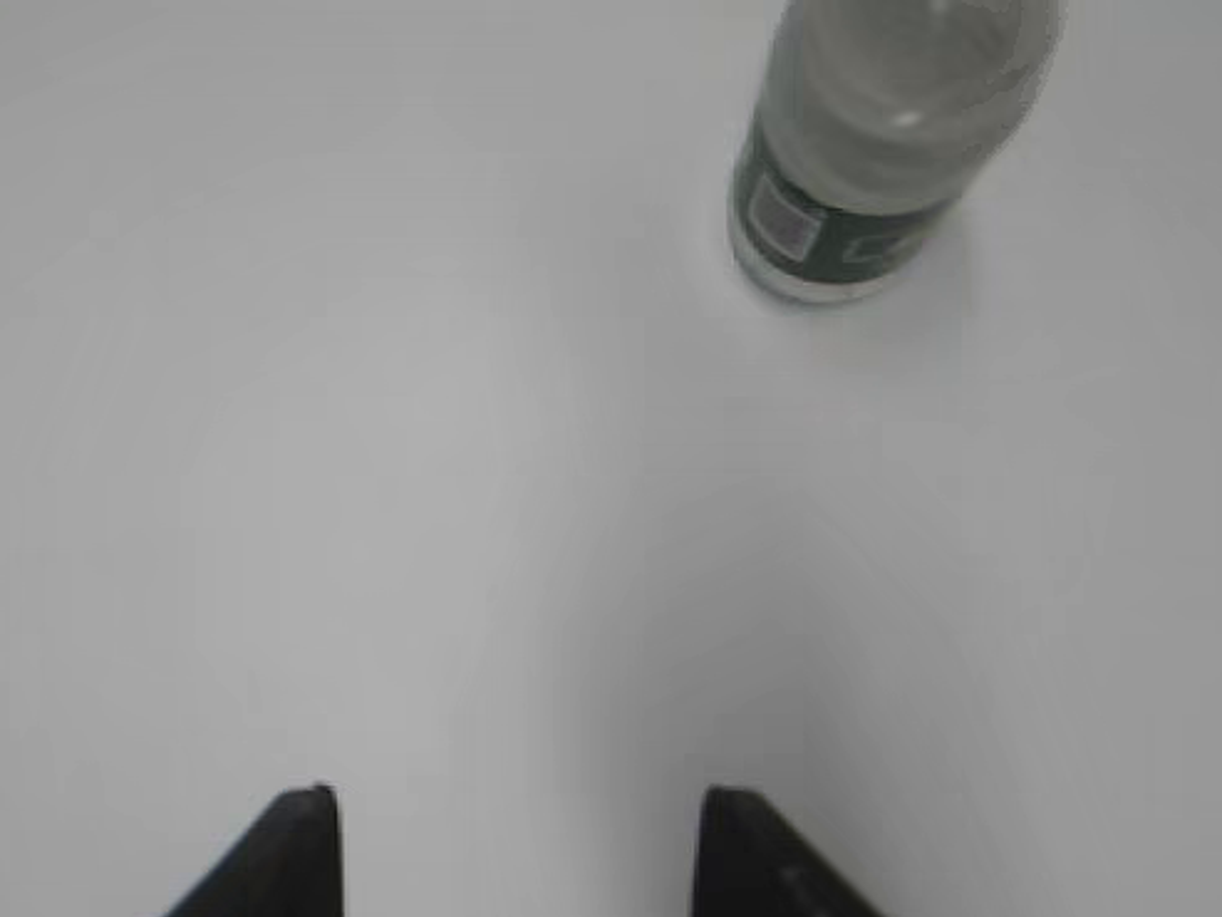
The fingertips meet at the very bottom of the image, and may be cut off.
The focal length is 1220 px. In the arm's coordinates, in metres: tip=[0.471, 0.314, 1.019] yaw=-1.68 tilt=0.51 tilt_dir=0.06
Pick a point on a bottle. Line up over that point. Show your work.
Bottle: pixel (891, 97)
Where the gripper would land: (577, 785)
Error right in the picture ≈ 0.068 m
Error up in the picture ≈ 0.146 m
Picture right, in the arm's axes = (cos(yaw), sin(yaw)) = (cos(-1.68), sin(-1.68)) = (-0.109, -0.994)
Picture up, in the arm's axes = (-sin(yaw), cos(yaw)) = (0.994, -0.109)
Move = error right × picture right + error up × picture up = 0.068 × (-0.109, -0.994) + 0.146 × (0.994, -0.109) = (0.138, -0.084) m
Target = tip + move = (0.471, 0.314) + (0.138, -0.084) = (0.609, 0.230) m
Length of the move = √(0.138² + (-0.084)²) = 0.162 m
Already lined up (within 0.02 m)? 0.162 ≥ 0.02, so no
